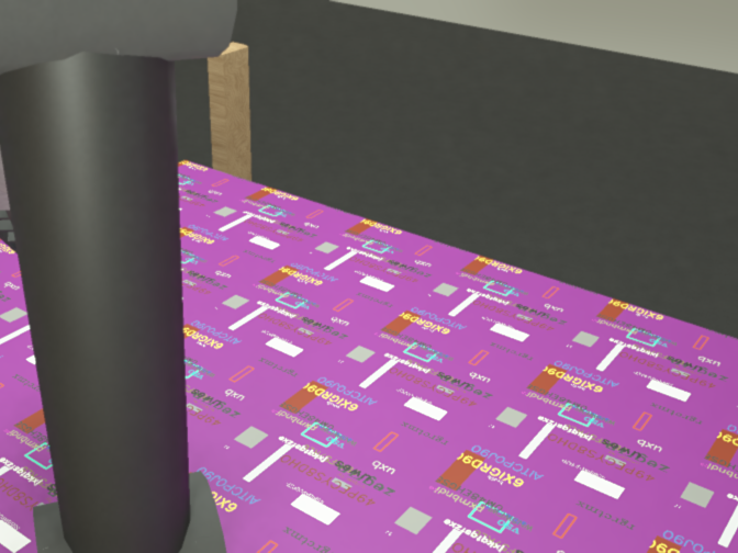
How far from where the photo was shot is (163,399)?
0.404 m

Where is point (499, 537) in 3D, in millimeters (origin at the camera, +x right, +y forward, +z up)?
(97, 704, -195)

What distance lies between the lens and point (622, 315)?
998 millimetres

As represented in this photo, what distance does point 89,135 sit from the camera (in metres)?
0.312

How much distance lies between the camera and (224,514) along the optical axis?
27.97 inches

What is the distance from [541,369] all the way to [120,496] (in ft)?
1.824

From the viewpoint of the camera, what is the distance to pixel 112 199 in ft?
1.084

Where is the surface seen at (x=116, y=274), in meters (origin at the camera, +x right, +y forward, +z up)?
(-0.096, 0.350, 0.001)

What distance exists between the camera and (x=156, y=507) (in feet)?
1.434

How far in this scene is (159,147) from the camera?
1.098ft

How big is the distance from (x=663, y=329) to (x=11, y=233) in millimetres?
645

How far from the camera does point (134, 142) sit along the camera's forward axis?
0.322 meters

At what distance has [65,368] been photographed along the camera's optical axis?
14.84 inches

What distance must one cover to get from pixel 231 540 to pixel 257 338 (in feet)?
0.910

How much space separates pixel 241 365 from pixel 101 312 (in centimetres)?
53.4

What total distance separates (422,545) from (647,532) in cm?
17.2

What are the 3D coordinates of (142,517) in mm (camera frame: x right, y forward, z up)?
(-107, 436, -114)

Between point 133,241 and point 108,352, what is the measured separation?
0.053 m
